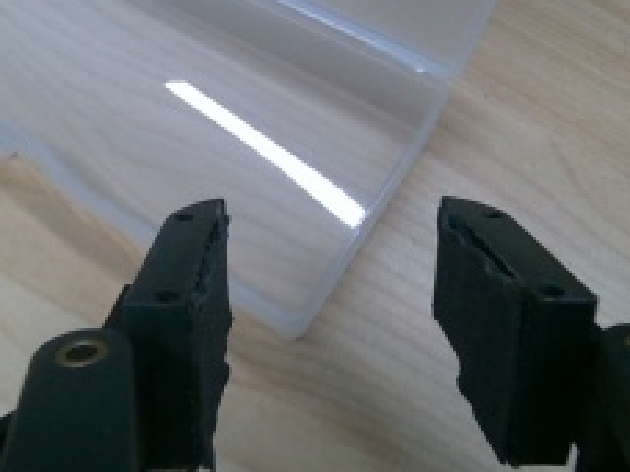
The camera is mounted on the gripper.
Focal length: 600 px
The range from the camera to the spot at 250,420 is 5.3 inches.
The estimated depth of the spot at 103,191 from the camera is 6.1 inches.
Along the camera's viewing axis, the spot at 4,285 is 5.7 inches out.
Relative to the camera, the spot at 164,31 sits at a depth of 6.9 inches.
The distance from the camera to the spot at 360,183 is 6.2 inches.
The distance from the camera to the spot at 203,258 is 3.3 inches.
The distance from the camera to the spot at 189,172 is 6.2 inches.
